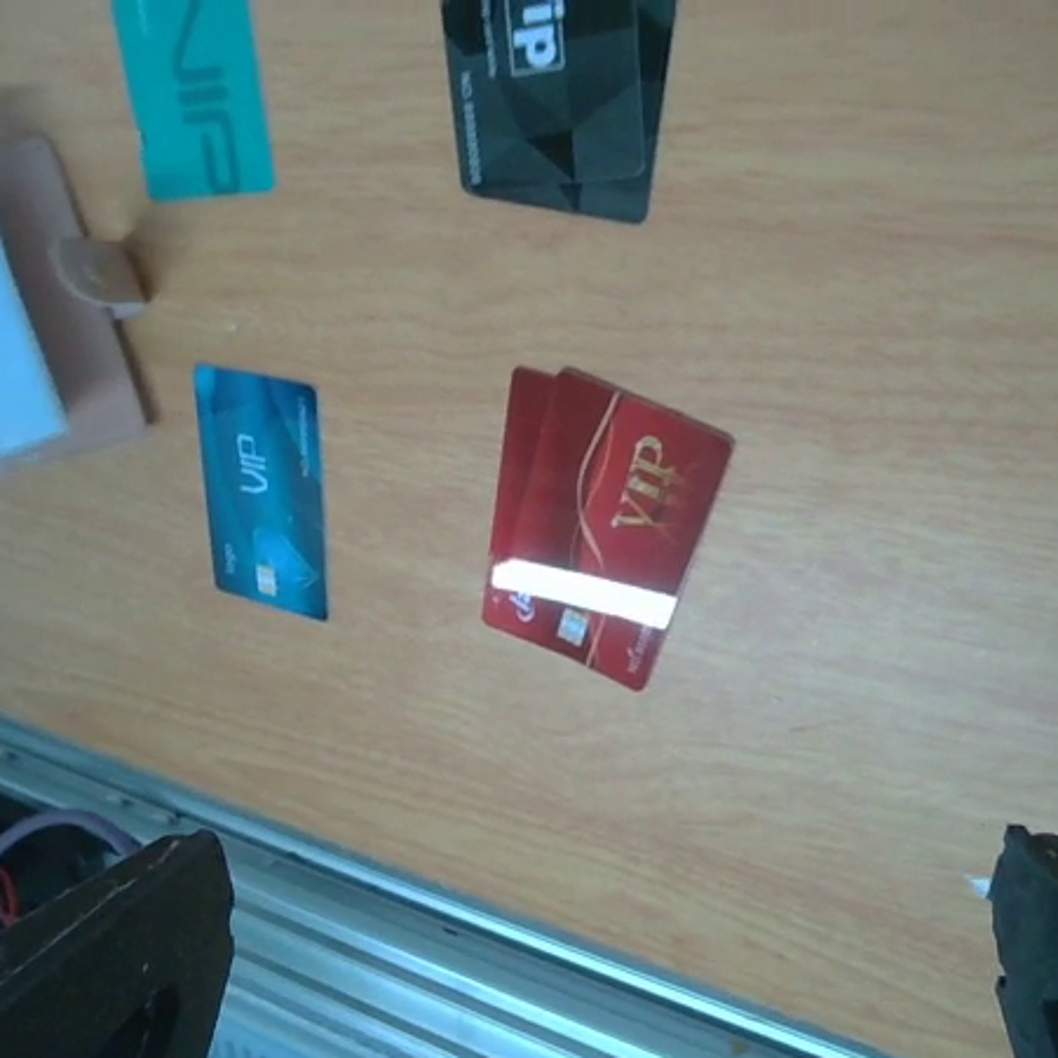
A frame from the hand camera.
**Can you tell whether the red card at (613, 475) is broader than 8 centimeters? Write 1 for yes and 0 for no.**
0

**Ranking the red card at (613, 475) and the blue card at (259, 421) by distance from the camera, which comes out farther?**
the blue card

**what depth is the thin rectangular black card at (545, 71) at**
23.2 centimeters

